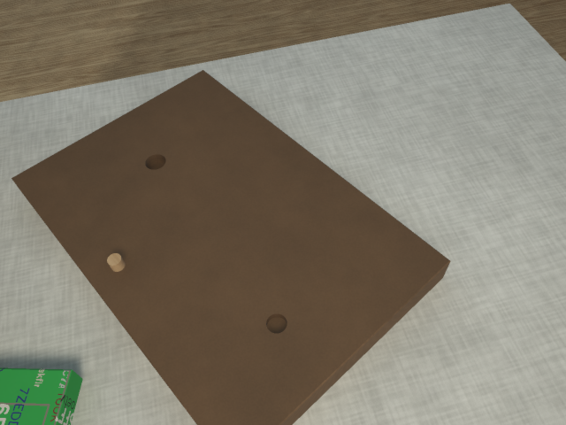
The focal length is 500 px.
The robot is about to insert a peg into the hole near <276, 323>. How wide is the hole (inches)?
0.4 in
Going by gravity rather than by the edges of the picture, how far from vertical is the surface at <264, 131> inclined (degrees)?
90 deg
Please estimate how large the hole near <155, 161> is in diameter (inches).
0.5 in
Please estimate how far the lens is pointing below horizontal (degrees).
54 deg
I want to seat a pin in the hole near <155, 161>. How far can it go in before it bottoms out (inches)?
0.3 in
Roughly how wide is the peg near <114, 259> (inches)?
0.3 in
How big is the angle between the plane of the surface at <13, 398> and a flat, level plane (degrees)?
0 deg
